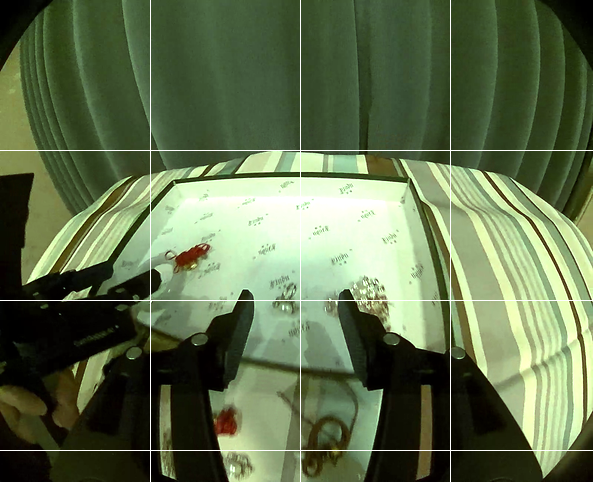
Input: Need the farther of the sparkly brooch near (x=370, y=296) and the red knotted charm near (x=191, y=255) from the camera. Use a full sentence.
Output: Comparing the sparkly brooch near (x=370, y=296) with the red knotted charm near (x=191, y=255), the object at greater depth is the red knotted charm.
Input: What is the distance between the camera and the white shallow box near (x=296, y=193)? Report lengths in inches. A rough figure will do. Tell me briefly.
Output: The white shallow box near (x=296, y=193) sits 11in from the camera.
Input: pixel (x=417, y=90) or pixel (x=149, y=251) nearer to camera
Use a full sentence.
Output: Looking at pixel (x=417, y=90) and pixel (x=149, y=251), what sits nearer the lens is pixel (x=149, y=251).
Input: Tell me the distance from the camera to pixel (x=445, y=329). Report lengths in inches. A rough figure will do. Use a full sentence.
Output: Seen from the camera, pixel (x=445, y=329) lies at a depth of 5in.
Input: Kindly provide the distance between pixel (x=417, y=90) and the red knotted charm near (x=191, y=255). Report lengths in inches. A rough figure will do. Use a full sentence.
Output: A straight line from pixel (x=417, y=90) to the red knotted charm near (x=191, y=255) would be 24in long.
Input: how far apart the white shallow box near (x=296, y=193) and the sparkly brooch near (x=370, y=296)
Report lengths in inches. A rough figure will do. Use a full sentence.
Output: The 3D distance between the white shallow box near (x=296, y=193) and the sparkly brooch near (x=370, y=296) comes to 6in.
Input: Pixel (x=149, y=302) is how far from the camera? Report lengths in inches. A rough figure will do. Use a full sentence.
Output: Judging by eye, pixel (x=149, y=302) is 8in from the camera.
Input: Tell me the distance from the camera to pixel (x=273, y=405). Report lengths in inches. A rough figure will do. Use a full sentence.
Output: Relative to the camera, pixel (x=273, y=405) sits at a depth of 5in.
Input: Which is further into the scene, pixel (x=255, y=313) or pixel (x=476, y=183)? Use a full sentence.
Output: Of pixel (x=255, y=313) and pixel (x=476, y=183), the camera is farther from pixel (x=476, y=183).
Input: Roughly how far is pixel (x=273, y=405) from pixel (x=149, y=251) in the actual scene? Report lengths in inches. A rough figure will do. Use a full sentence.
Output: The vector from pixel (x=273, y=405) to pixel (x=149, y=251) has a length of 9in.
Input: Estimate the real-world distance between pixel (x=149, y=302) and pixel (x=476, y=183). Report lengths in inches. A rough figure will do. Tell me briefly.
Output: Straight-line distance, pixel (x=149, y=302) to pixel (x=476, y=183): 21in.
